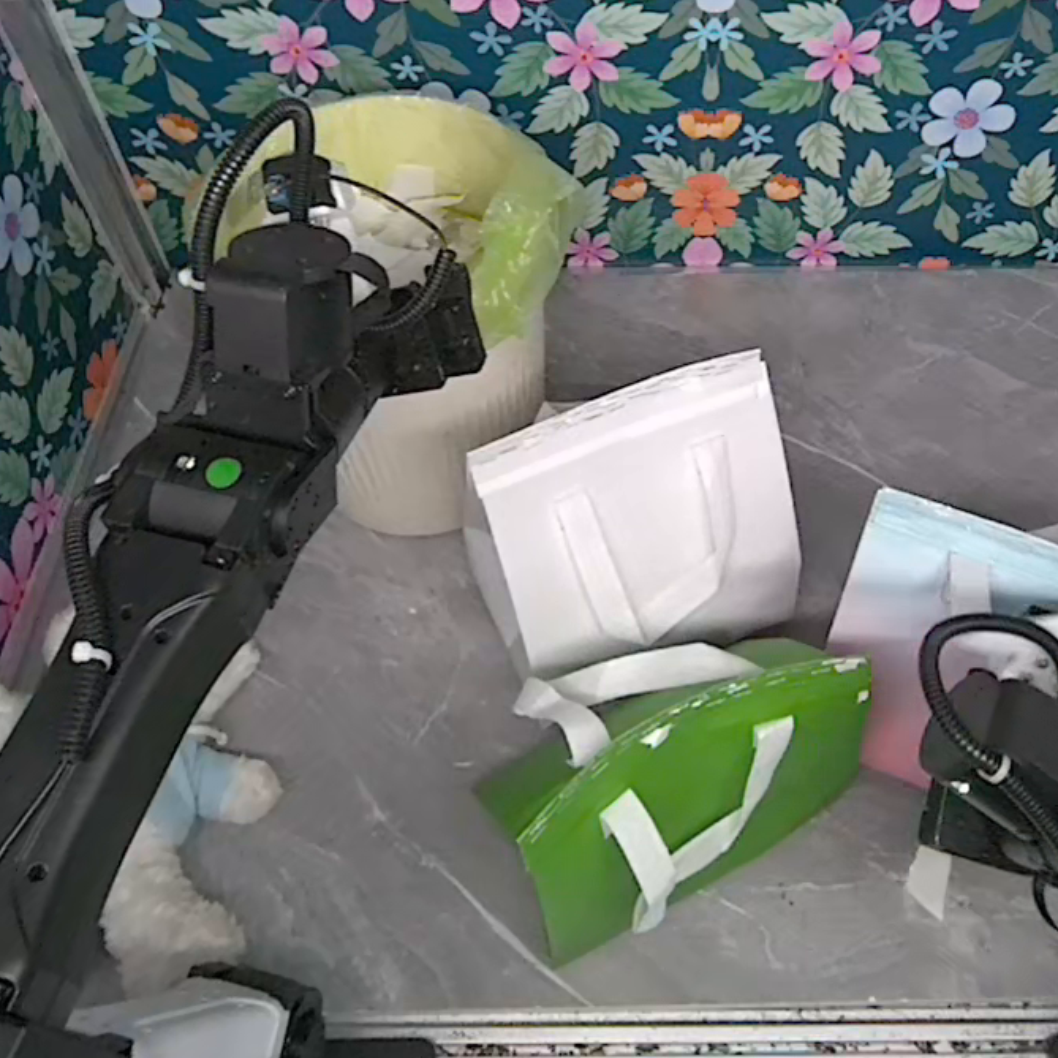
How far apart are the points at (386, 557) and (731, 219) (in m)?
0.494
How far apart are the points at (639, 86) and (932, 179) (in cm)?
31.8
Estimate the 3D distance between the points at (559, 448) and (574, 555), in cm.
8.1
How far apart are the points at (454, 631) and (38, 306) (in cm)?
50.4
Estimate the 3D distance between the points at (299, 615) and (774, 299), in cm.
56.7
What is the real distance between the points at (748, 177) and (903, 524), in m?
0.503
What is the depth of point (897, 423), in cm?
111.9
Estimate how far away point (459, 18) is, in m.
1.034
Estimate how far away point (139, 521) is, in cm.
50.0
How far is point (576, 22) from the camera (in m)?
1.043
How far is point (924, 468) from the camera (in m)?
1.086
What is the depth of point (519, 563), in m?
0.809
